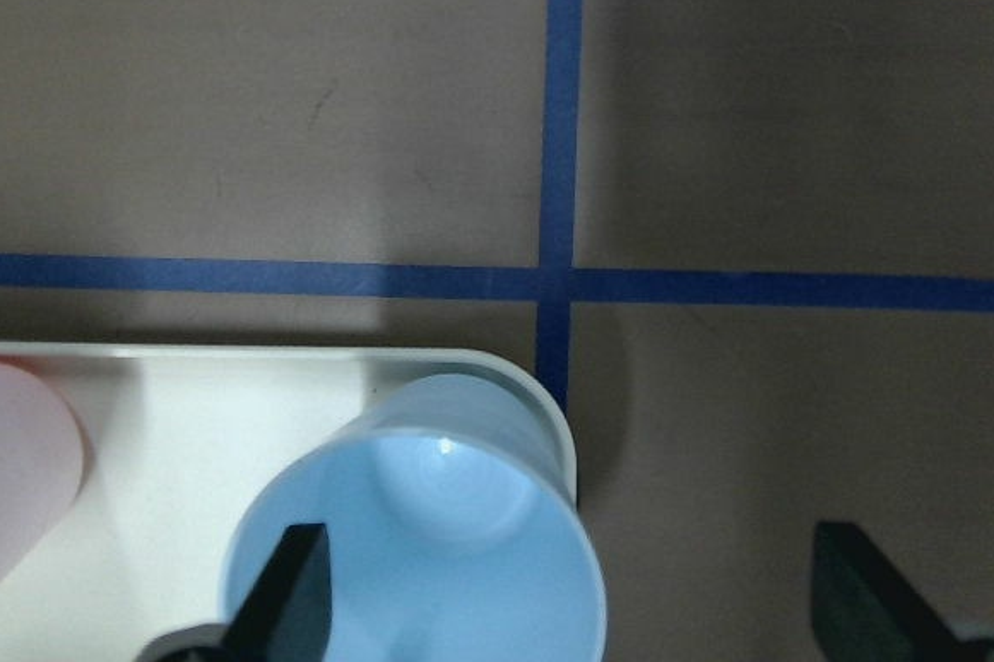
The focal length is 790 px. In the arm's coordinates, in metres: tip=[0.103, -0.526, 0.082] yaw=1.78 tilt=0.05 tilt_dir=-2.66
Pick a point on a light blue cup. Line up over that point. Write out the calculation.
Light blue cup: at (426, 560)
Going straight down, the gripper lands at: (570, 473)
Gap right in the picture ~ -0.041 m
Gap up in the picture ~ -0.036 m
Picture right, in the arm's axes = (cos(yaw), sin(yaw)) = (cos(1.78), sin(1.78)) = (-0.208, 0.978)
Picture up, in the arm's axes = (-sin(yaw), cos(yaw)) = (-0.978, -0.208)
Move = gap right * picture right + gap up * picture up = -0.041 * (-0.208, 0.978) + (-0.036) * (-0.978, -0.208) = (0.044, -0.033) m
Goal = tip + move = (0.103, -0.526) + (0.044, -0.033) = (0.147, -0.559) m
Distance to move = sqrt(0.044**2 + (-0.033)**2) = 0.055 m
Already lined up (within 0.02 m)? 0.055 >= 0.02, so no
